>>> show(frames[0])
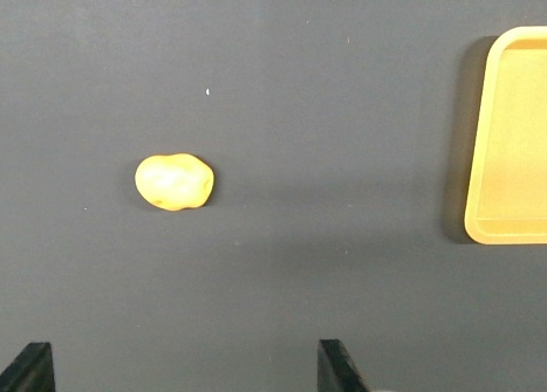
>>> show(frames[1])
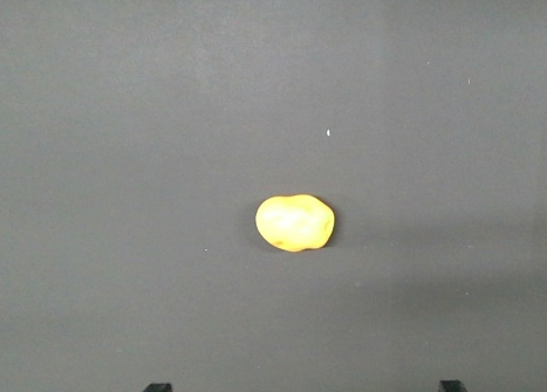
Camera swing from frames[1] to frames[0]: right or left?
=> Right.
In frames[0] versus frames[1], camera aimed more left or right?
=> Right.
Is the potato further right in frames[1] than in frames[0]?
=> Yes.
